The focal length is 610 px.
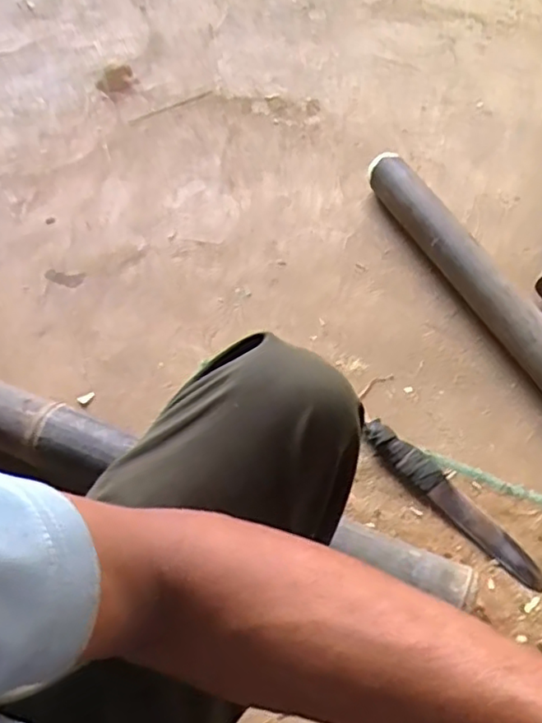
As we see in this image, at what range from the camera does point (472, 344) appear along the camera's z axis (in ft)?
2.598

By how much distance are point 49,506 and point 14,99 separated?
1017mm

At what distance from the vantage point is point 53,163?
0.950m

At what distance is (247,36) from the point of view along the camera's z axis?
107.6 centimetres

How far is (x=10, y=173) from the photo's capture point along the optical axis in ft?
3.024

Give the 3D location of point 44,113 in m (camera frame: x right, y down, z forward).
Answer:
(-0.366, -0.403, 1.015)

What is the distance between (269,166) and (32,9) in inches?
21.16

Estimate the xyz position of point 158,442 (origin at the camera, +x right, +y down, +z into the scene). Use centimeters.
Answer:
(-7.1, 5.2, 39.4)

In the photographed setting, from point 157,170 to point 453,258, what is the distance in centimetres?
46.3

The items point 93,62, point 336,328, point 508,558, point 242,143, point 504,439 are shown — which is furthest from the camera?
point 93,62

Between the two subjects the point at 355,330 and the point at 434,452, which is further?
the point at 355,330

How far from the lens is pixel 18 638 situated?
0.708 feet

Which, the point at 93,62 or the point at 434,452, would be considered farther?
the point at 93,62

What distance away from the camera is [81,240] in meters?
0.881

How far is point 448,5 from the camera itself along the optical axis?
1126mm

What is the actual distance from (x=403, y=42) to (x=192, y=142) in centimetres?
44.4

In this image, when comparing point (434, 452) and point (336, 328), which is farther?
point (336, 328)

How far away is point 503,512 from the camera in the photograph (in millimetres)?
686

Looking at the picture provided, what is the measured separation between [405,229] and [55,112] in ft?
2.055

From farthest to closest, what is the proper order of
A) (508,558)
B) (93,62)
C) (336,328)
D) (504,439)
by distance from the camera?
1. (93,62)
2. (336,328)
3. (504,439)
4. (508,558)

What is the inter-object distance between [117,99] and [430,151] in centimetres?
52.6

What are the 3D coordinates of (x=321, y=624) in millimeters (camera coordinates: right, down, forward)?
(22, 111, 258)

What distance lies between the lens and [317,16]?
43.68 inches
